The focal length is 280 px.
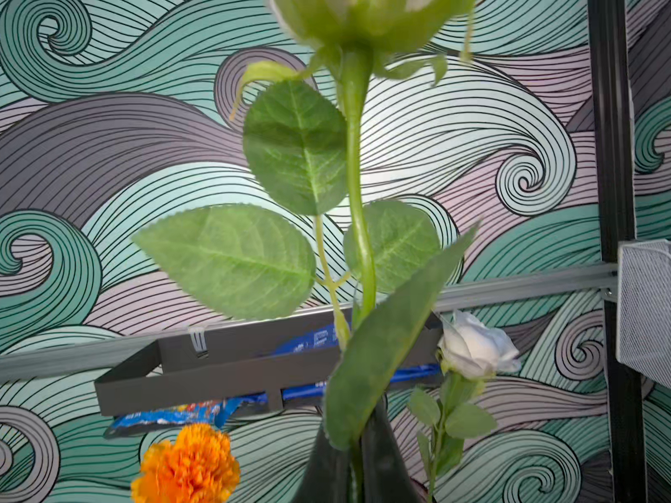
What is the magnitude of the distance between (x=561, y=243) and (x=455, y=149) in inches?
9.11

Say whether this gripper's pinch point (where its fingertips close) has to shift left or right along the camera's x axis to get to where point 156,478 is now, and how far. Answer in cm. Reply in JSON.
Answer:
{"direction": "left", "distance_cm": 14.4}

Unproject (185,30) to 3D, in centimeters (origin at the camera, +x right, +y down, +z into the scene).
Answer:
(-22.8, -31.3, 43.8)

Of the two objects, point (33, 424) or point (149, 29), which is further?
point (33, 424)

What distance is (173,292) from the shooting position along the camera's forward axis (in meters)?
0.48

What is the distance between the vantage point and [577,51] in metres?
0.42

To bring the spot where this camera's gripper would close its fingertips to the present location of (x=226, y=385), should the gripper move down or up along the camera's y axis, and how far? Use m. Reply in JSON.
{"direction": "down", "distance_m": 0.088}

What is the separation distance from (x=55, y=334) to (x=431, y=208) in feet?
2.13

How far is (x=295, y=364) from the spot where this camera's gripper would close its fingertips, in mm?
234

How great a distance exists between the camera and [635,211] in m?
0.41

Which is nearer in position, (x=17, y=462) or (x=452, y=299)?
(x=452, y=299)

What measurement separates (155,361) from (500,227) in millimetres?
567

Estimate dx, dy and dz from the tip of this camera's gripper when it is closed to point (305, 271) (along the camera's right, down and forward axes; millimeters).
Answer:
(-16, -43, 1)

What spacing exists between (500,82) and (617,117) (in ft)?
0.59

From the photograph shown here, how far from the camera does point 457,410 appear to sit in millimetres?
295

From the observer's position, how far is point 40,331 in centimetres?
49.3

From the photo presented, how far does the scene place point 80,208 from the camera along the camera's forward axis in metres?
0.47

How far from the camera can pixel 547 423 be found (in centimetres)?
48.4

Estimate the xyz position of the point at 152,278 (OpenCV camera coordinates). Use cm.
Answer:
(-29.9, 4.2, 47.8)

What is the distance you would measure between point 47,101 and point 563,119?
80.7 cm

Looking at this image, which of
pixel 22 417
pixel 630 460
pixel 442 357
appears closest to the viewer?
pixel 442 357

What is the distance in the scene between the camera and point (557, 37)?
1.375 feet

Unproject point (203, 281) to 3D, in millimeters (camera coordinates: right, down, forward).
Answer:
(-39, 8, 86)

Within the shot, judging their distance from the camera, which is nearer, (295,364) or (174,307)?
(295,364)

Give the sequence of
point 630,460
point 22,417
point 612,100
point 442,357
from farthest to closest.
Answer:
point 22,417 > point 630,460 > point 612,100 > point 442,357

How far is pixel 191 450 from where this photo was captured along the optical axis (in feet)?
0.81
